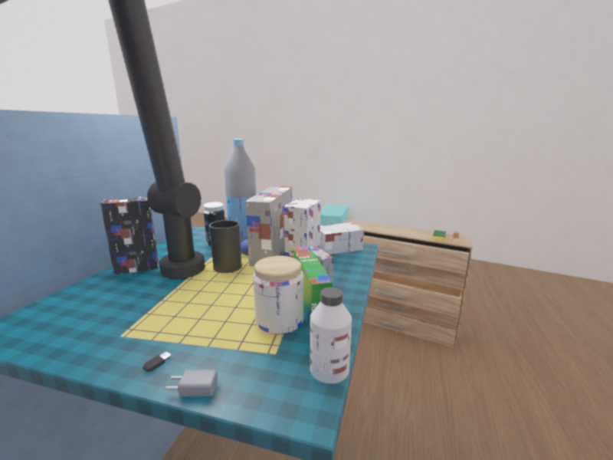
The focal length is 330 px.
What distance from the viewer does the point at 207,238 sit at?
96.6cm

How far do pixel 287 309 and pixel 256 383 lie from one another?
0.422ft

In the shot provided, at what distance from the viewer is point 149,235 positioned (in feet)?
2.609

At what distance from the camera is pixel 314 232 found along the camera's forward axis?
859 mm

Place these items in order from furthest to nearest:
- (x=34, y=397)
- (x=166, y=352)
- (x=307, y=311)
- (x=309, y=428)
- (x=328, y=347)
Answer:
1. (x=34, y=397)
2. (x=307, y=311)
3. (x=166, y=352)
4. (x=328, y=347)
5. (x=309, y=428)

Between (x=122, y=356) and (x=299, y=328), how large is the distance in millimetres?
287

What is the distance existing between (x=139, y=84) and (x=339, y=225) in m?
0.610

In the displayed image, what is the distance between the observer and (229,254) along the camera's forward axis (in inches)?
31.08

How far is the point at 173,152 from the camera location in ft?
2.303

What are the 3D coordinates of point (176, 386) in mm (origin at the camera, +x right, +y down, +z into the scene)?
(-174, 209, 436)

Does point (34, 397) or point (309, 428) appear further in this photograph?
point (34, 397)

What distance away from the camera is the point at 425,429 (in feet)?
4.187

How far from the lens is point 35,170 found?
0.679m

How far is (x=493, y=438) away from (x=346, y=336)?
1.216 metres

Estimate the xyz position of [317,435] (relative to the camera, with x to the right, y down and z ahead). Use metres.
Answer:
(0.013, 0.240, 0.382)

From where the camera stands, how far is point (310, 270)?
605mm

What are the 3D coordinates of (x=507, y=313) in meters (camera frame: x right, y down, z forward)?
(1.276, 0.532, 2.071)

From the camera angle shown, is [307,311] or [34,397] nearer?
[307,311]

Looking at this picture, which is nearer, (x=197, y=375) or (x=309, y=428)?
(x=309, y=428)

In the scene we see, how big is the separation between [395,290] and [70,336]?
4.798 feet

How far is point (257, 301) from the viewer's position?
0.559 m

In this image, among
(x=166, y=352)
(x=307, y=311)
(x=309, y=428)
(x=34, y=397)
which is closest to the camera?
(x=309, y=428)

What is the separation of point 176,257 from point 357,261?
45.7cm
